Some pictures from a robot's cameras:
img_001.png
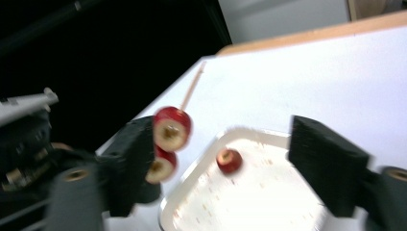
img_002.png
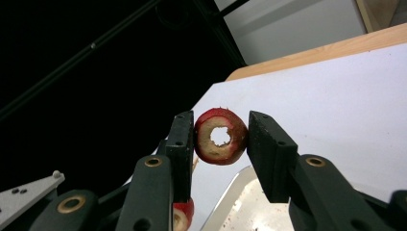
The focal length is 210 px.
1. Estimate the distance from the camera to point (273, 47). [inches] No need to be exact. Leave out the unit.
73
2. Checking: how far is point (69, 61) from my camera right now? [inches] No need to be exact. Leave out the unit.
46
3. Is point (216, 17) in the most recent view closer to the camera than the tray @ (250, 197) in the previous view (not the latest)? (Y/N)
N
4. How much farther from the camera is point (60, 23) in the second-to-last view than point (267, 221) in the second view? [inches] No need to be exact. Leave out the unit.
36
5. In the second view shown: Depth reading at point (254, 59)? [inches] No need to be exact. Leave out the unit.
82
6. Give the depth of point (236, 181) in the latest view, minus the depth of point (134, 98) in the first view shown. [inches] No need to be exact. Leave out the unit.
-48
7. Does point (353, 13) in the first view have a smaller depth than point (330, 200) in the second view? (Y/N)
N
